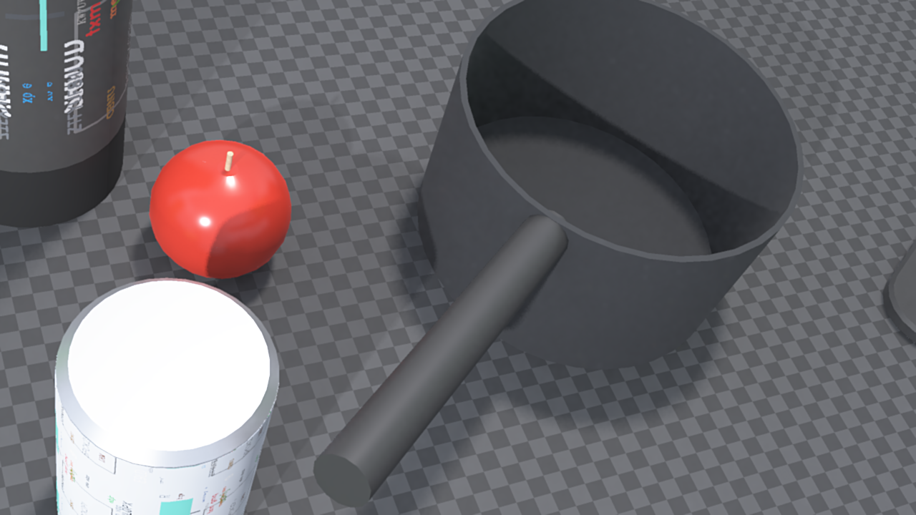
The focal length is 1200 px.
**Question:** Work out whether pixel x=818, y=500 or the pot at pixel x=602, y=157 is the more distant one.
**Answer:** It's the pot at pixel x=602, y=157.

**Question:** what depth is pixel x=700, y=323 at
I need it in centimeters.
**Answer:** It's roughly 59.7 centimetres from the lens.

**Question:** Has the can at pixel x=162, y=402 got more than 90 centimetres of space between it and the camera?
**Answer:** No

